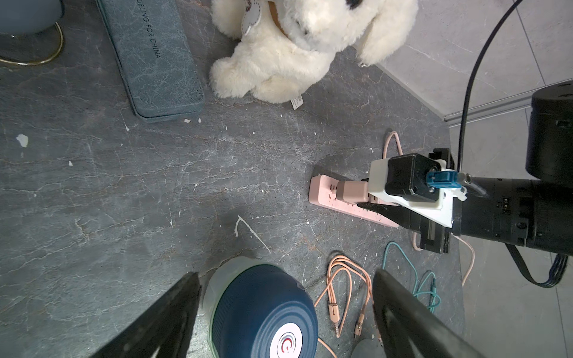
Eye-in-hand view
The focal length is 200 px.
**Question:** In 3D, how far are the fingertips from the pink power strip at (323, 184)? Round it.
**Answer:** 0.23 m

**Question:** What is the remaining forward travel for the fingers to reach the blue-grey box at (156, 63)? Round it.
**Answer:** 0.16 m

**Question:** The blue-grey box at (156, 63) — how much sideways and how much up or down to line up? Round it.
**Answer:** left: 0.13 m; up: 0.09 m

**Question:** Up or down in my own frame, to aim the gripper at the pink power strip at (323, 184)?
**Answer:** down

